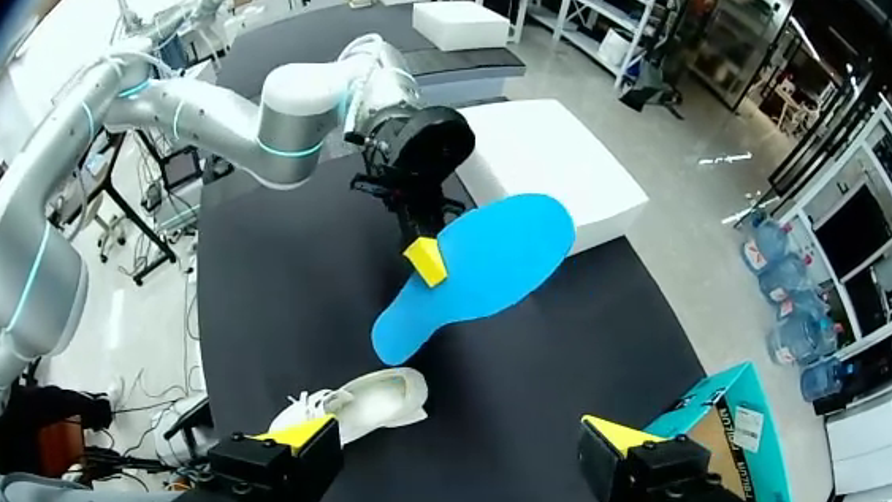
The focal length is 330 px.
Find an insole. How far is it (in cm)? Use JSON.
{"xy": [506, 244], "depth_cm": 25.1}
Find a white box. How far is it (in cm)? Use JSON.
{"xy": [457, 26], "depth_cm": 98.4}
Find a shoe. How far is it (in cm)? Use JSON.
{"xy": [382, 398], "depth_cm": 49.2}
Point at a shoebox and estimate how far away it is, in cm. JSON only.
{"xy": [724, 414], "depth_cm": 53.4}
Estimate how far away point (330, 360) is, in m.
0.556
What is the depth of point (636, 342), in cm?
61.9
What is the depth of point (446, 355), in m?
0.580
